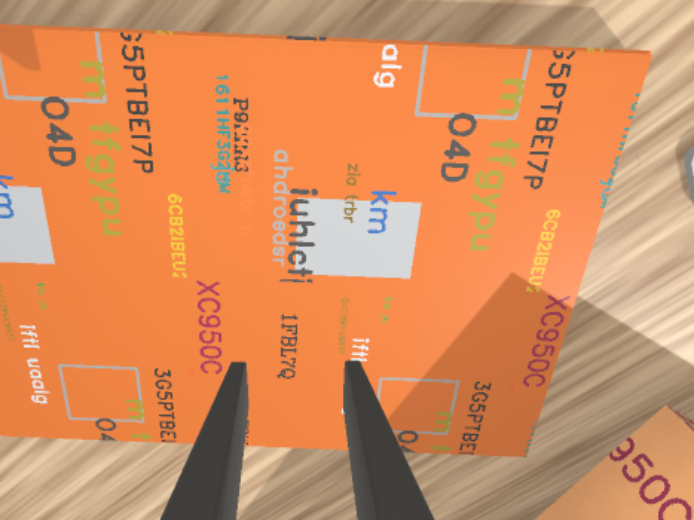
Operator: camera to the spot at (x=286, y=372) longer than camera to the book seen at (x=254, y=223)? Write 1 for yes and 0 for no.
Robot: 1
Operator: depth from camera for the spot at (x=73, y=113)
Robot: 13 cm
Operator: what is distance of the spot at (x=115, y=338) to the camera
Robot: 16 cm
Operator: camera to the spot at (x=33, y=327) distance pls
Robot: 16 cm
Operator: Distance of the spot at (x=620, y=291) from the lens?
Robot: 19 cm
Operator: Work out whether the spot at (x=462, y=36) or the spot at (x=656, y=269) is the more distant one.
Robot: The spot at (x=656, y=269)
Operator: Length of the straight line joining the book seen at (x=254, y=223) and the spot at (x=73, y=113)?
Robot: 6 cm
